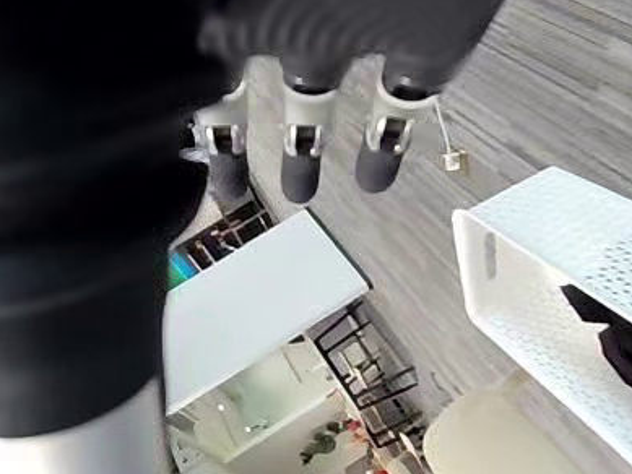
the surface at column 142, row 354 depth value: 0.062 meters
camera distance difference the surface at column 418, row 103 vs the surface at column 216, row 86: 0.080 meters
the surface at column 593, row 344 camera depth: 0.689 meters
closer: the surface at column 519, row 392 or the surface at column 51, row 211: the surface at column 51, row 211
point-to-point distance the surface at column 519, row 392–the surface at column 216, row 86: 0.927 meters
the surface at column 233, row 25 distance from lens: 0.063 meters
point-to-point distance the surface at column 51, row 211–the surface at column 233, row 25: 0.033 meters
